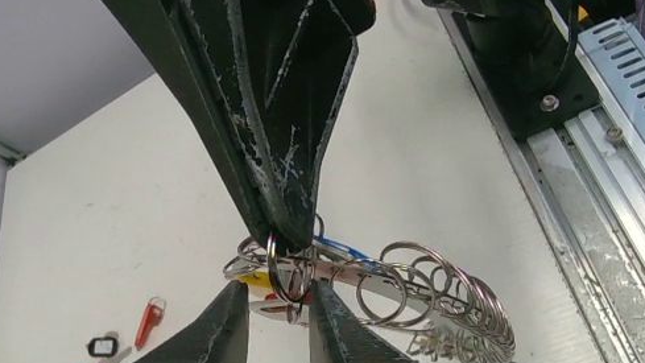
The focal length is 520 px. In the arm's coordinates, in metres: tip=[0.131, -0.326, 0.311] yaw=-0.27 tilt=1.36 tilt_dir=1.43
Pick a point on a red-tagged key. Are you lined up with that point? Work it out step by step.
Red-tagged key: pixel (154, 310)
Where the gripper would land if lowered straight down: (284, 294)
Offset right in the picture ≈ -0.332 m
Offset up in the picture ≈ 0.117 m, ignoring height (the point only appears below the landing spot because of the viewpoint)
Picture right, in the arm's axes = (cos(yaw), sin(yaw)) = (cos(-0.27), sin(-0.27)) = (0.964, -0.267)
Picture up, in the arm's axes = (-sin(yaw), cos(yaw)) = (0.267, 0.964)
Move = offset right × picture right + offset up × picture up = -0.332 × (0.964, -0.267) + 0.117 × (0.267, 0.964) = (-0.289, 0.201) m
Target = tip + move = (0.131, -0.326) + (-0.289, 0.201) = (-0.158, -0.125) m
Length of the move = √((-0.289)² + 0.201²) = 0.352 m
Lined up (within 0.02 m)? 0.352 ≥ 0.02, so no
